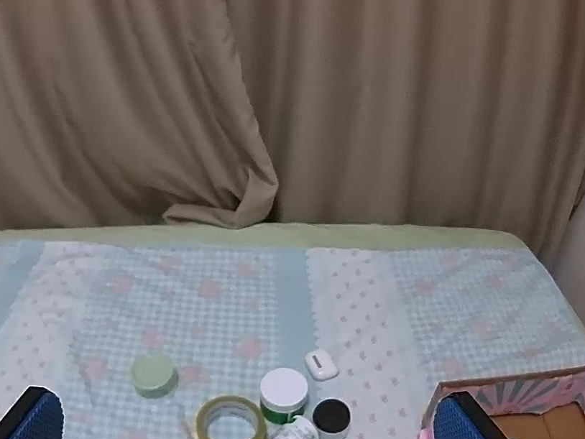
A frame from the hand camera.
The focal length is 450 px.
Prompt: In camera terms, the target is the white-lidded green jar at x=284, y=394: what left/right, up/down and forward/back move should the tape roll at x=231, y=428 make to get there? Measure in mm.
Response: right: 85, then up: 62, then back: 13

Prompt: Is the white-lidded green jar at x=284, y=394 too wide relative to a 200 mm gripper opening? Return a boolean.
Response: False

Prompt: the spot where the black-lidded jar at x=331, y=419 is: what camera-relative move (left/right, up/down, forward/back) gets the pale green jar at x=155, y=376 there? Measure in mm.
Response: right: 288, then down: 48, then back: 87

Prompt: To reach the white earbud case at x=320, y=363, does the tape roll need to go left or right, judging by the image?
Response: right

